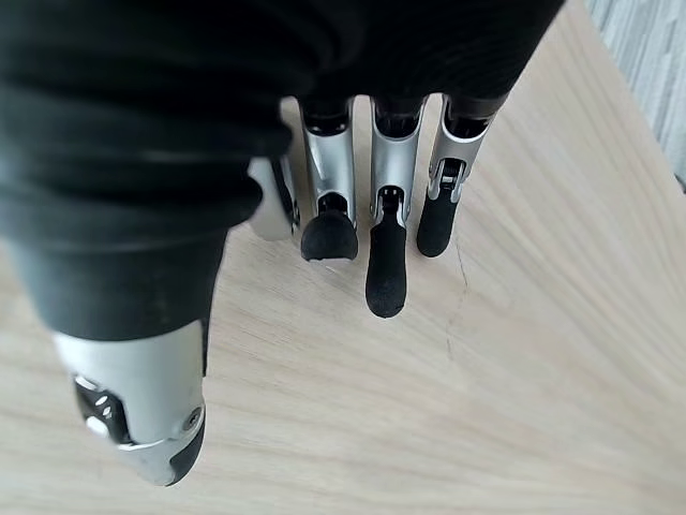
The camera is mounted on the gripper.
Estimate the camera's range to the spot at pixel [21, 376]. -> 0.109 m
what is distance of the spot at pixel [306, 238] to the camera -> 0.119 m
How far is the spot at pixel [384, 174] from me, looking through this camera? -> 0.136 m
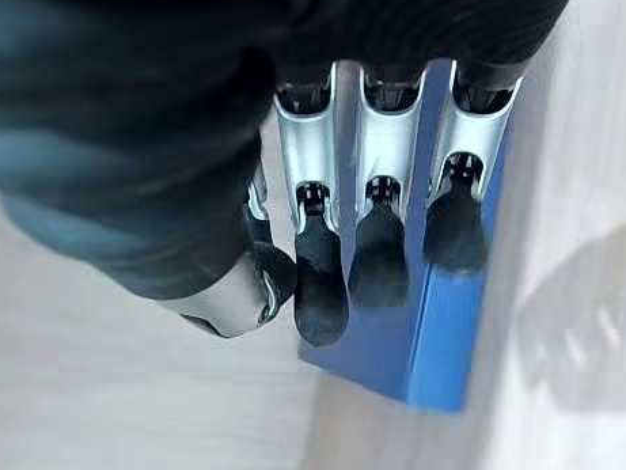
Estimate the camera's range to the spot at pixel [429, 241]. -> 0.123 m
what is distance of the spot at pixel [395, 143] to the camera -> 0.125 m
How far is the spot at pixel [310, 196] from me, looking through this camera? -> 0.125 m
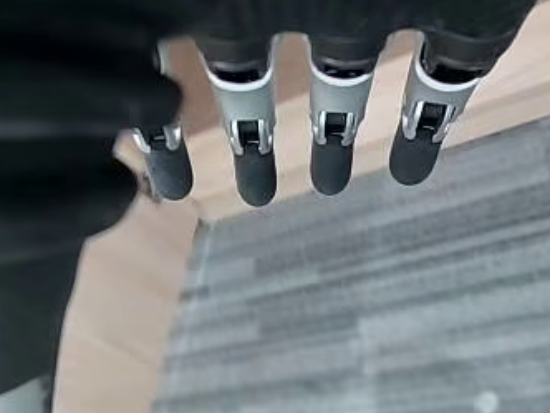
Estimate the camera's range to the spot at pixel [516, 252]. -> 0.652 m
what is distance of the spot at pixel [327, 67] to the camera -> 0.135 m
How far is the spot at pixel [158, 62] from me, looking through this camera? -> 0.069 m
